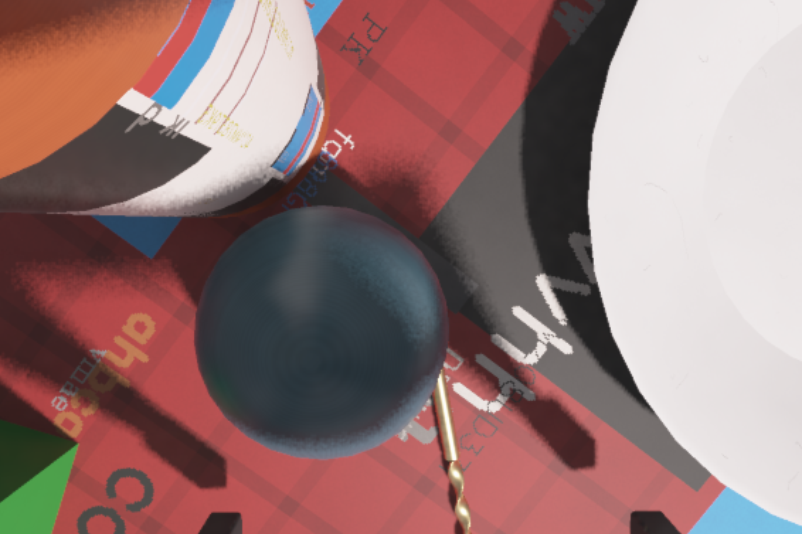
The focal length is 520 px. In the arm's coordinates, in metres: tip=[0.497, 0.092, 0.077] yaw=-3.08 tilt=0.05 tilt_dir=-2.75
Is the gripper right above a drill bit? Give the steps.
Drill bit: pixel (455, 469)
Going straight down, the gripper lands at: (427, 492)
Gap right in the picture ≈ 0.008 m
Gap up in the picture ≈ 0.009 m
Picture right, in the arm's axes = (cos(yaw), sin(yaw)) = (cos(-3.08), sin(-3.08)) = (-0.998, -0.062)
Picture up, in the arm's axes = (-sin(yaw), cos(yaw)) = (0.062, -0.998)
Move = gap right × picture right + gap up × picture up = 0.008 × (-0.998, -0.062) + 0.009 × (0.062, -0.998) = (-0.007, -0.009) m
Goal = tip + move = (0.497, 0.092) + (-0.007, -0.009) = (0.490, 0.083) m
Distance to move = √((-0.007)² + (-0.009)²) = 0.011 m
Lined up (within 0.02 m)? 0.011 < 0.02, so yes
